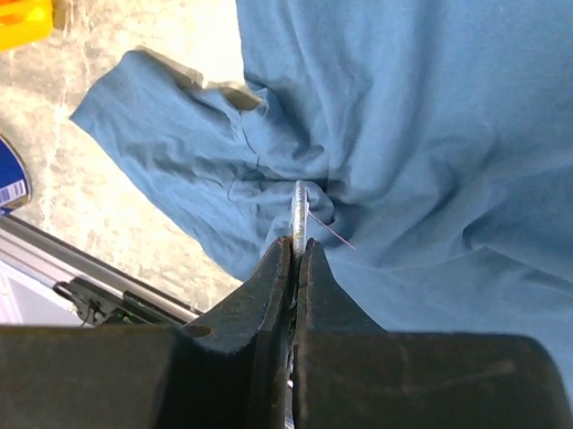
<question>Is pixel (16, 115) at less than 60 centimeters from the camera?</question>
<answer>Yes</answer>
